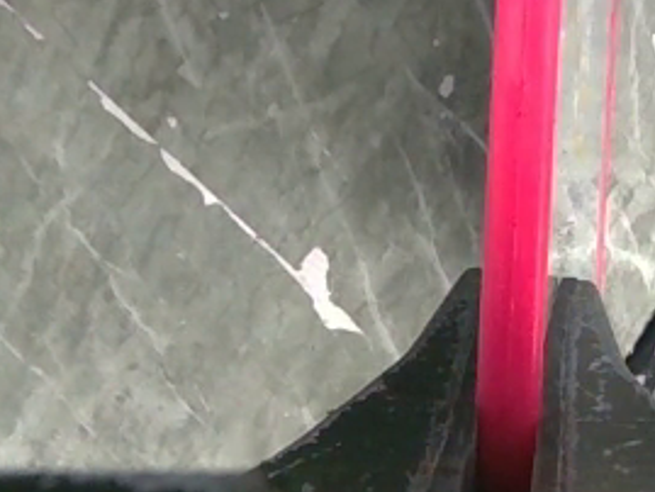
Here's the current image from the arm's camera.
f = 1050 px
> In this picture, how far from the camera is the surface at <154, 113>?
Roughly 32.3cm
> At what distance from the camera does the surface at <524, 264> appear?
Roughly 9.4cm
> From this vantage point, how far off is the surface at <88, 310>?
Roughly 31.9cm
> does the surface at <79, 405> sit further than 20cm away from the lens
Yep
